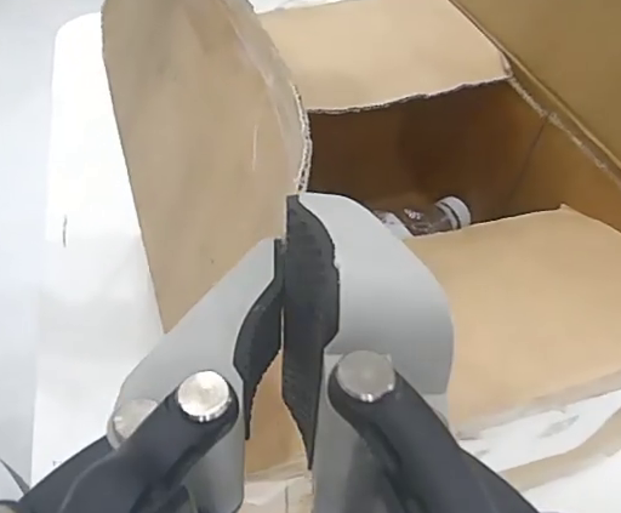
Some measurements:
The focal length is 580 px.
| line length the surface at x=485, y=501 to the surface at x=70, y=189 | 50 centimetres |
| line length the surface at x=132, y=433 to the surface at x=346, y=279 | 4 centimetres |
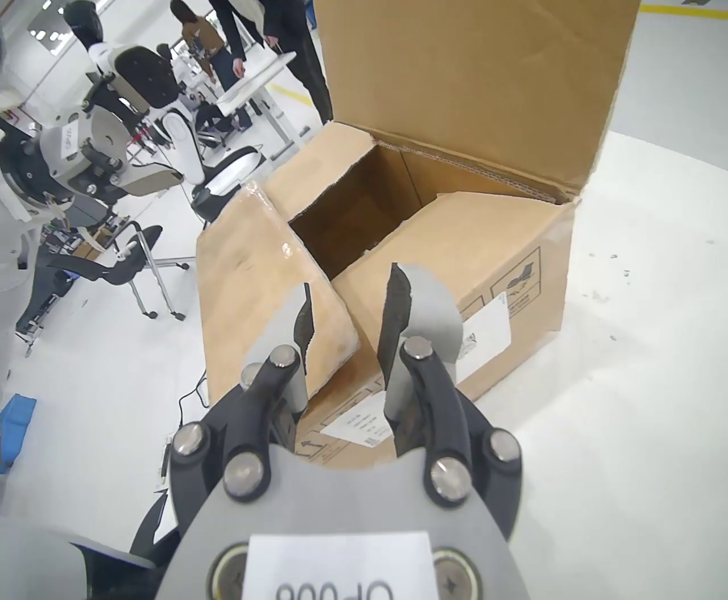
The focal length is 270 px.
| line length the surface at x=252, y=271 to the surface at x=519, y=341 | 23 centimetres |
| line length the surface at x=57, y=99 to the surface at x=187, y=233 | 524 centimetres |
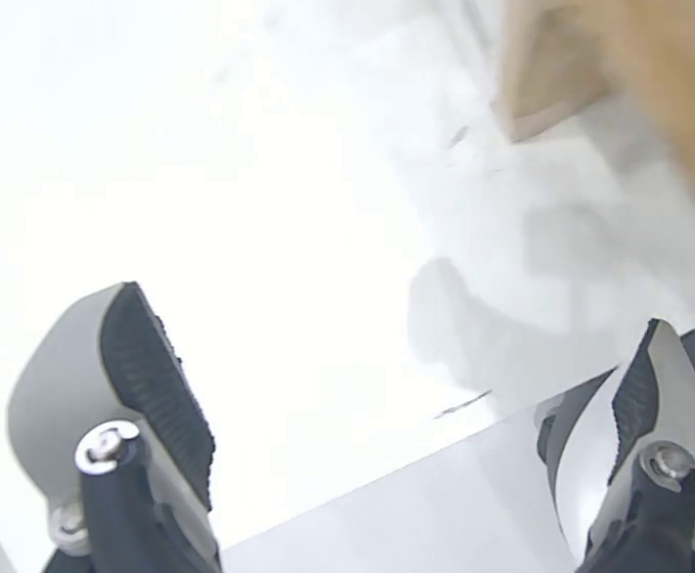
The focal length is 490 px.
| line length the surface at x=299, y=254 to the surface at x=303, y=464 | 13 centimetres |
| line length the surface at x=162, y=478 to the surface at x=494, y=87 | 24 centimetres |
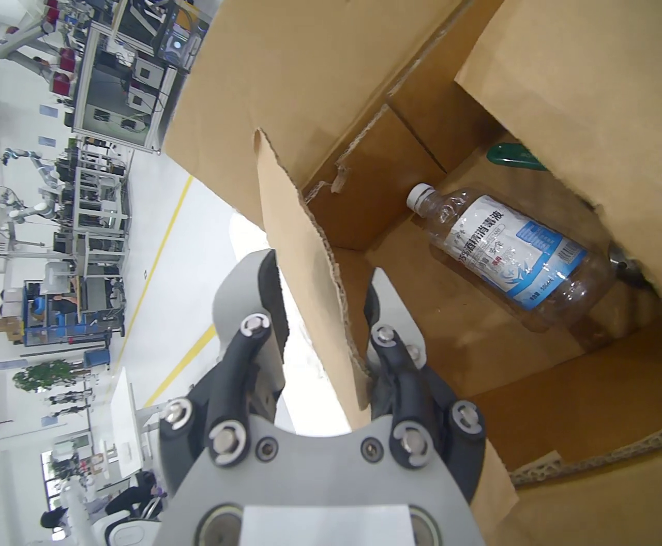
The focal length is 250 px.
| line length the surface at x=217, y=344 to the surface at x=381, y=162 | 206 centimetres |
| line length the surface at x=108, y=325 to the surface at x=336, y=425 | 548 centimetres |
